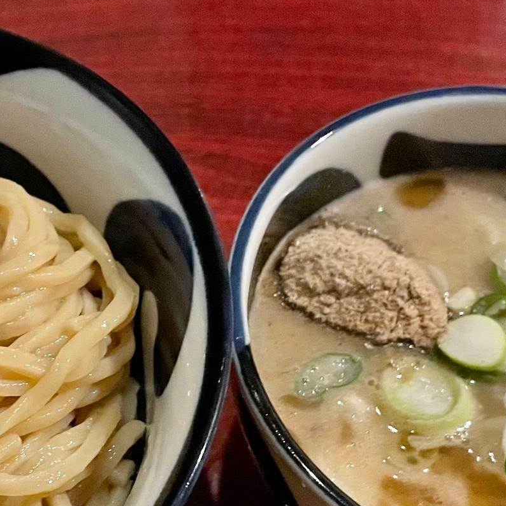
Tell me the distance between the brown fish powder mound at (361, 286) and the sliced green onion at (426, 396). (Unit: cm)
3.0
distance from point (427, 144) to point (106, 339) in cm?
10.1
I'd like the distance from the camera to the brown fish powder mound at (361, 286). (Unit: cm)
26.0
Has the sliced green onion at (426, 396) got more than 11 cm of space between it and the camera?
yep
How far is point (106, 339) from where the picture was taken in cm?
24.2
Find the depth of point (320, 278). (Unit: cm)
26.0
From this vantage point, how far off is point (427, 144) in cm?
27.6
